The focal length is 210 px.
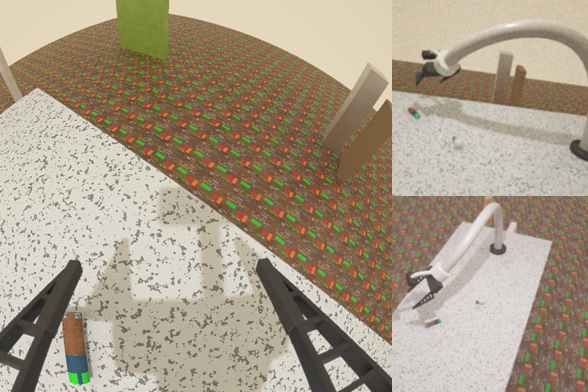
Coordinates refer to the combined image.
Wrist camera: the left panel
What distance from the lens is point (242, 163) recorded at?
4.804 feet

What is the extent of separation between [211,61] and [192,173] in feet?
5.81

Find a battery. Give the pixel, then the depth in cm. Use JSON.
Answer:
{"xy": [74, 348], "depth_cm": 11.4}

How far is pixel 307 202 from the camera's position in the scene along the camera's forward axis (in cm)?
138.6

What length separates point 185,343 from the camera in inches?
5.76

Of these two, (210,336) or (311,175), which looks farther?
(311,175)

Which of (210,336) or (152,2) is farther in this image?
(152,2)

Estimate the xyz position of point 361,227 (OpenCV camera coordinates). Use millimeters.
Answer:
(1397, 257, 1357)

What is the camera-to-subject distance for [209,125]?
5.306 feet

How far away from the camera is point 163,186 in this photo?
21.6cm

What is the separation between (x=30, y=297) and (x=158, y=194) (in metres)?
0.17

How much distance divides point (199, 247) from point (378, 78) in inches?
73.37

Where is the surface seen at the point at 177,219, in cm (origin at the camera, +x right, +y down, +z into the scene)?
(-1.8, 2.3, 20.0)

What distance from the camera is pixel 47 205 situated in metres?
0.19

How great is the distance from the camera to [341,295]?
1.07m

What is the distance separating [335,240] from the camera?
1.27m

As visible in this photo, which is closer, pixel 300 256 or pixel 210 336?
pixel 210 336

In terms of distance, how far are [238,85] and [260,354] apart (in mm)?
2332
